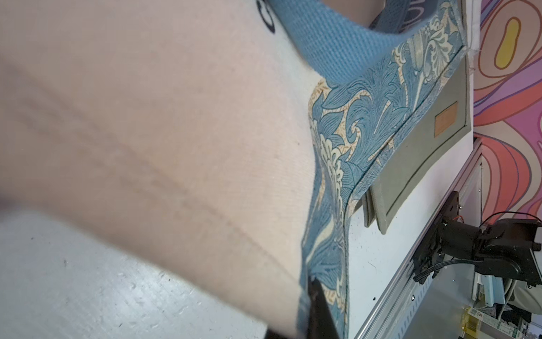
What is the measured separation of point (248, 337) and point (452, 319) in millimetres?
682

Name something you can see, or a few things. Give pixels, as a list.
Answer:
- floral band (328, 171)

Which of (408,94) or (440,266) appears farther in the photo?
(440,266)

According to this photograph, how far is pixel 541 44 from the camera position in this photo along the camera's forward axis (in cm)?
40.0

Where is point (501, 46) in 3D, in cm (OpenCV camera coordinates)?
(50.2, -25.1, 44.9)

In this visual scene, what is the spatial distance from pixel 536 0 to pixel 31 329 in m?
0.765

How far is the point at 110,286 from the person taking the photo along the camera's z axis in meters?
0.147

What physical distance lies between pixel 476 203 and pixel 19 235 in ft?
2.709

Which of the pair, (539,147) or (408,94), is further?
(539,147)

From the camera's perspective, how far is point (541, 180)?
499 mm

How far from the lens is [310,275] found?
13.7 cm

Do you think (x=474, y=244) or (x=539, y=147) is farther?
(x=539, y=147)

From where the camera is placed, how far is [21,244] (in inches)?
4.90

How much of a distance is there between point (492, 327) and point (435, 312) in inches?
12.16

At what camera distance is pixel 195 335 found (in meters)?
0.180

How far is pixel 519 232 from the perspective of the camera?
1.063 feet

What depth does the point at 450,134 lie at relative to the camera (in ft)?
1.290

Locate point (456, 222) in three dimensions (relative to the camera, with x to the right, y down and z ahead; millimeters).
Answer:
(348, 94, 411)
